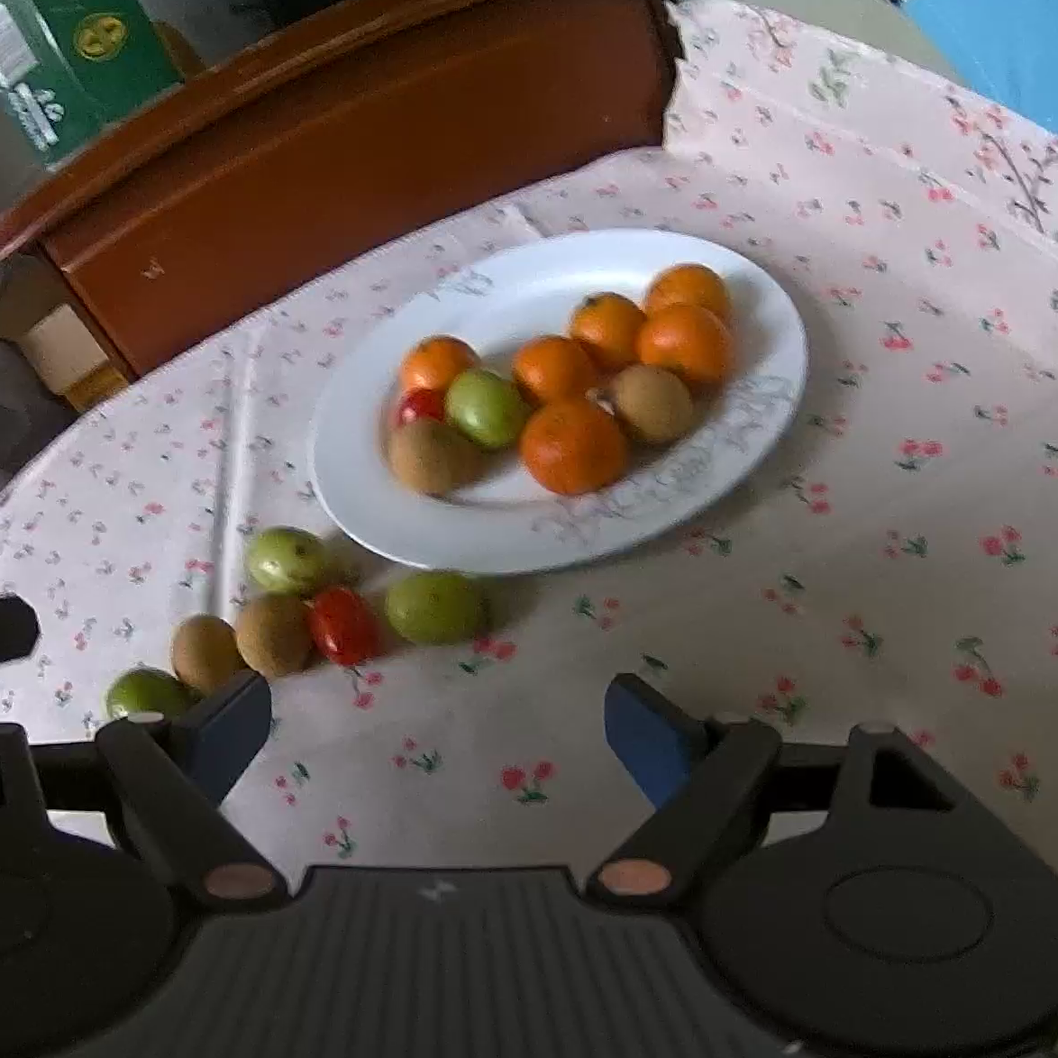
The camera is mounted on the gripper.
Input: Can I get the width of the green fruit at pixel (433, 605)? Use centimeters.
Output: approx. 2.1 cm
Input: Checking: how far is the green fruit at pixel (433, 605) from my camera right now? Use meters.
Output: approx. 0.195 m
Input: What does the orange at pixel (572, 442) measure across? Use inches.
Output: approx. 1.3 in
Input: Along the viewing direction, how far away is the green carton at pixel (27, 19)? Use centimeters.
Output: approx. 25.8 cm
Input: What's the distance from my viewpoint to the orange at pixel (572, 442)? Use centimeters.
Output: approx. 20.5 cm
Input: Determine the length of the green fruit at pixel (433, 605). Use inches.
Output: approx. 1.2 in
